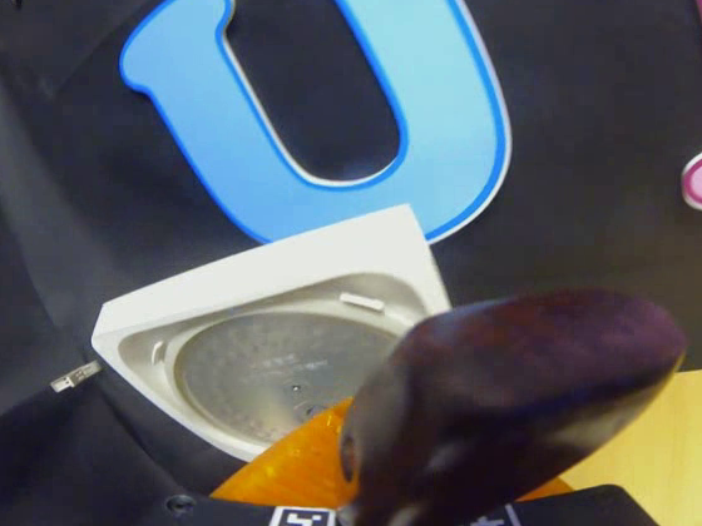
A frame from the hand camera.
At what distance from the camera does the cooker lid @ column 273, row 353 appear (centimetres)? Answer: 25 centimetres.
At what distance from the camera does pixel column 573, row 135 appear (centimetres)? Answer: 21 centimetres.
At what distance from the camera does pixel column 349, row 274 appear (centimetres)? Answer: 20 centimetres.
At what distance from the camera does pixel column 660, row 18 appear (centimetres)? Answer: 13 centimetres.
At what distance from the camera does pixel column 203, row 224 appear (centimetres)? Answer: 37 centimetres.
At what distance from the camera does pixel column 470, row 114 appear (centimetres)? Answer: 23 centimetres.
